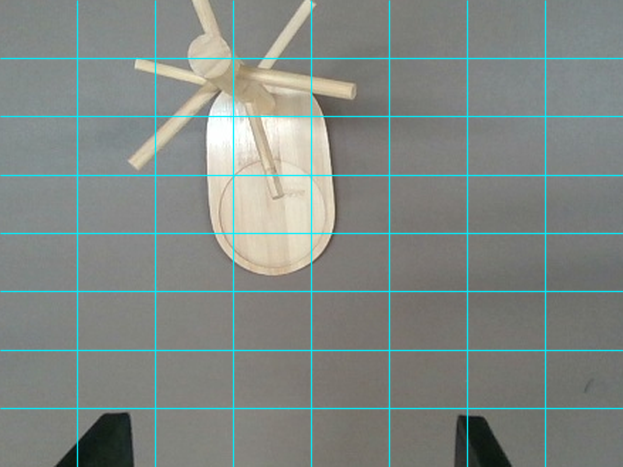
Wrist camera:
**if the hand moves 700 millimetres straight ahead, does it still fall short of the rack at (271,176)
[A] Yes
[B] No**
[B] No

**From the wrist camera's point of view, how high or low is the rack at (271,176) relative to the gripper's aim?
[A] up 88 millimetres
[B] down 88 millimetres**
[A] up 88 millimetres

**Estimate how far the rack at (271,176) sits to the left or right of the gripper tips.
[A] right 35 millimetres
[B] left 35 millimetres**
[B] left 35 millimetres

